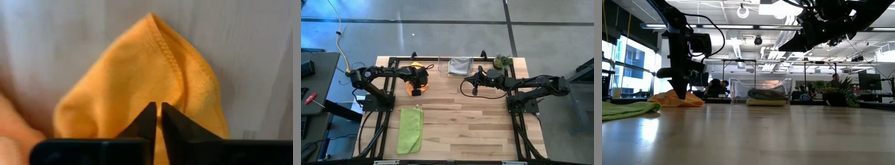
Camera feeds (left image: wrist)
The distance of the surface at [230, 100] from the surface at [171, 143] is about 0.070 meters.
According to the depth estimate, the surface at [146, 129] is 0.065 meters from the camera.
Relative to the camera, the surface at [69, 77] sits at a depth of 0.128 meters.
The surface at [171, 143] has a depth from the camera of 0.079 meters.
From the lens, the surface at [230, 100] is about 0.119 meters away.
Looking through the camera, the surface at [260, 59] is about 0.109 meters away.
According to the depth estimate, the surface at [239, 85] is 0.116 meters from the camera.
